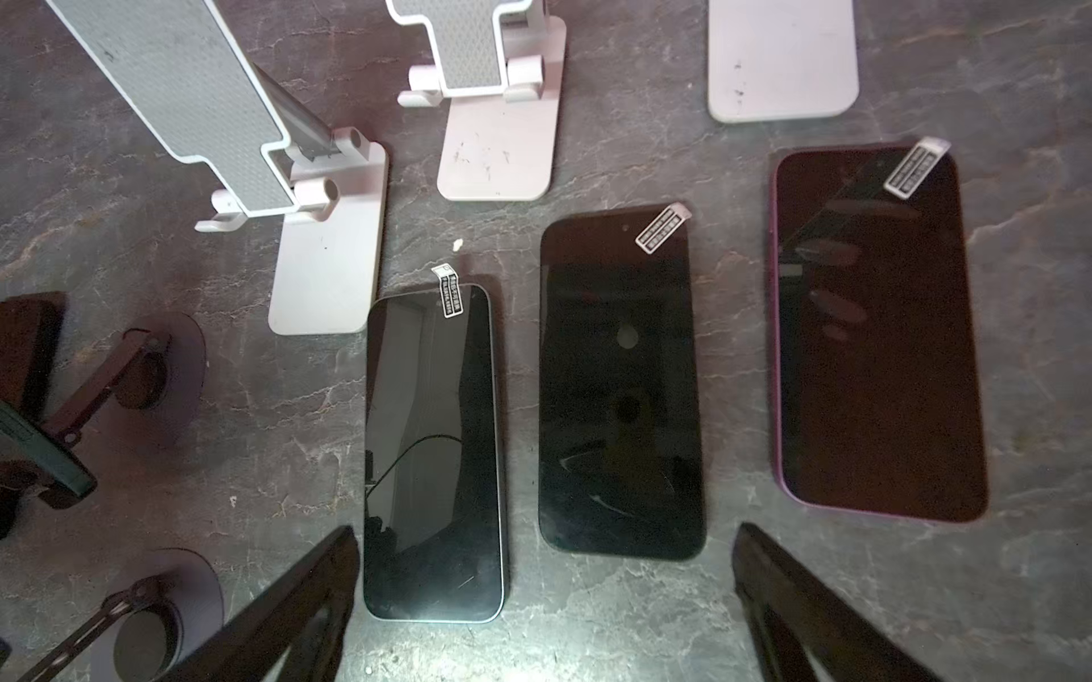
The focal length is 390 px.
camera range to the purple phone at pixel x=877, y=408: 15 cm
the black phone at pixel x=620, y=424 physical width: 7 cm
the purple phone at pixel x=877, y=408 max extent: 15 cm
